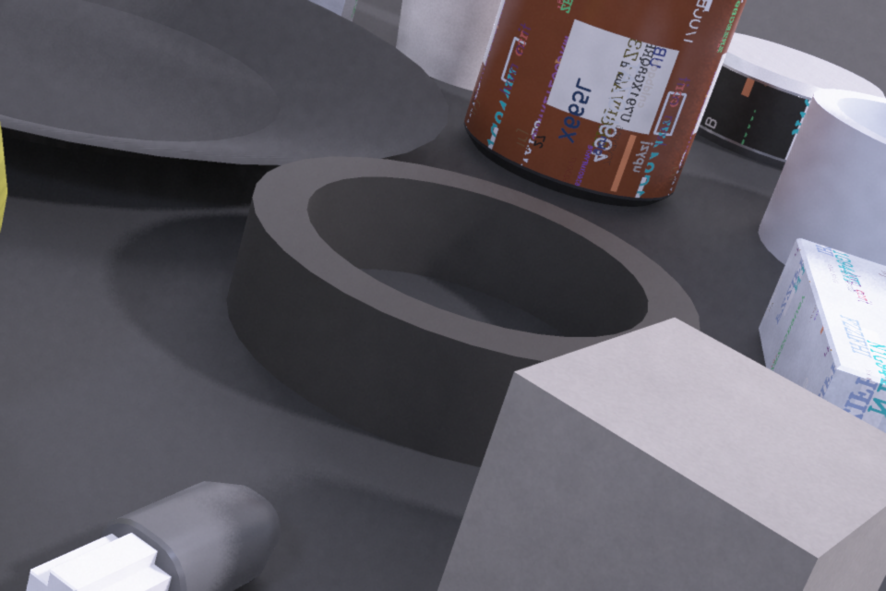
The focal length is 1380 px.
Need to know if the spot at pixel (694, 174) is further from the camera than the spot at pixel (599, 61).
Yes
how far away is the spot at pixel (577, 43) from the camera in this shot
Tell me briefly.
Estimated at 41.4 cm.
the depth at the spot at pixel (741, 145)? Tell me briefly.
54.6 cm.
